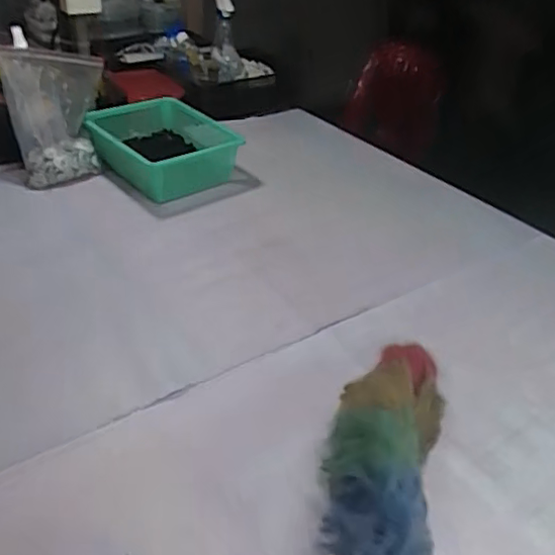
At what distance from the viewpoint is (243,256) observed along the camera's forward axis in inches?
40.49

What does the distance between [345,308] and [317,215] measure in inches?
13.33

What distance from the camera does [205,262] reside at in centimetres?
100.8

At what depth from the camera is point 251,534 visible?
0.63 meters

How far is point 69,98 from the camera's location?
1188mm

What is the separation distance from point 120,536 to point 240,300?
0.43 meters

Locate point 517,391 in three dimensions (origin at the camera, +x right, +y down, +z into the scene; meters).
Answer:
(0.348, 0.166, 0.849)

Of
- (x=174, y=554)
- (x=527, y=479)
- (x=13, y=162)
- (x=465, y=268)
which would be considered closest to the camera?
(x=174, y=554)

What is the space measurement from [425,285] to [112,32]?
3.660ft

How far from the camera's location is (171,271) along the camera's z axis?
1009 millimetres

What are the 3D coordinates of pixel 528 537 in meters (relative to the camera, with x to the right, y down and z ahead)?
(0.278, 0.288, 0.647)

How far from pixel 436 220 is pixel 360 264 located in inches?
8.17

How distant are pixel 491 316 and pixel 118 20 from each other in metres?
1.19

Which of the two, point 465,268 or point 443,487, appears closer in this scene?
point 443,487

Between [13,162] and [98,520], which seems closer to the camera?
[98,520]

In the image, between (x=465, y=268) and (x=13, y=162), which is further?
(x=13, y=162)

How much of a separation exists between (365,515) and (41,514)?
0.36 m

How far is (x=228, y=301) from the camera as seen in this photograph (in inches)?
38.44

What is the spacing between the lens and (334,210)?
127.3 centimetres

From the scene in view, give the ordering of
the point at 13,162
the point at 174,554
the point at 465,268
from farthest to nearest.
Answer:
1. the point at 13,162
2. the point at 465,268
3. the point at 174,554

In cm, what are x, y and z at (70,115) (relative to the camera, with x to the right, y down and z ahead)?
(-41.5, -32.4, 119.8)

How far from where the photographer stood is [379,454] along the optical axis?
2.007 feet

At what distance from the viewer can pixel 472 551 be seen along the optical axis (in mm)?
622
